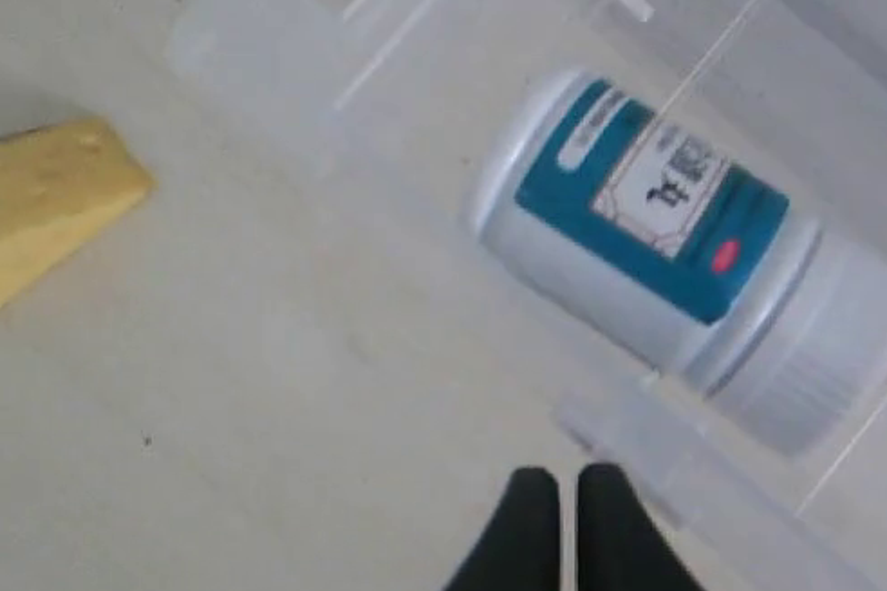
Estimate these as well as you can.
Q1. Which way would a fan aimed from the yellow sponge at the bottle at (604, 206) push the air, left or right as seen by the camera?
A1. right

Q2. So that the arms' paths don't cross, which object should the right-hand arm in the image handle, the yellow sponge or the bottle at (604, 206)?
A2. the bottle

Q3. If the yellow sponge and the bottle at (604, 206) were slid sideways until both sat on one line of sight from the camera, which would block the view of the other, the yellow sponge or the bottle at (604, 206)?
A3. the bottle

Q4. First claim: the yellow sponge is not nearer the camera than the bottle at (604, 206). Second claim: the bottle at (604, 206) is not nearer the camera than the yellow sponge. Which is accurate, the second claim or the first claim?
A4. the first claim

